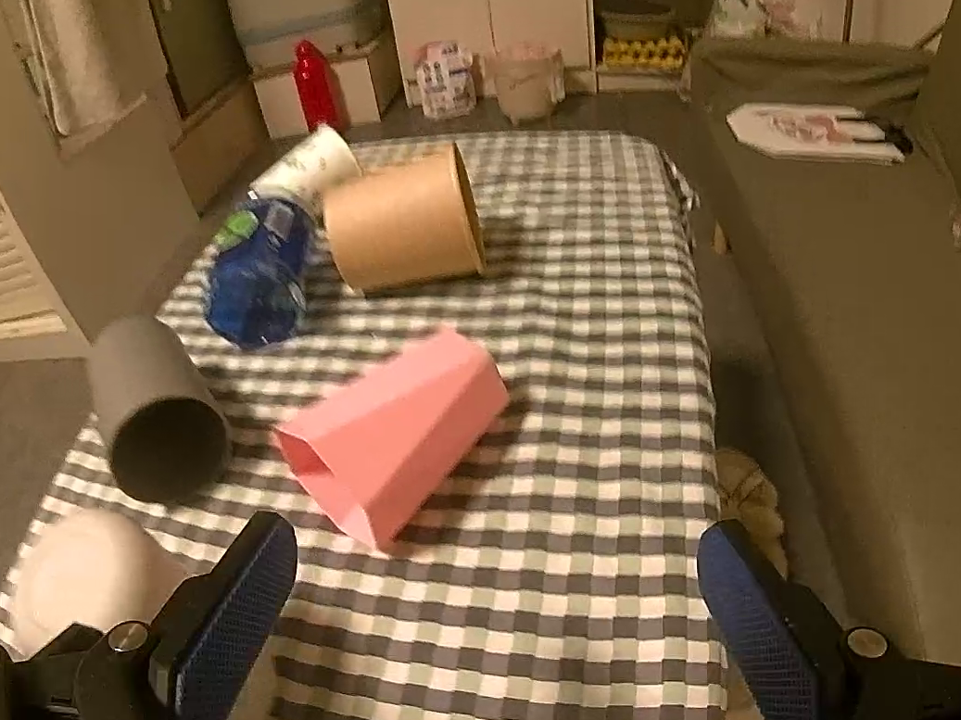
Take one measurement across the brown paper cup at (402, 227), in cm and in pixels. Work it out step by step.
Actual size ≈ 7.5 cm
Edges: (386, 168), (417, 281)
Apparent size = √((417 − 386)² + (281 − 168)²) = 117 px
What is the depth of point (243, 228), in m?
0.343
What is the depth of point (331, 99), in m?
1.797
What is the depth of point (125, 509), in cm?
27.2
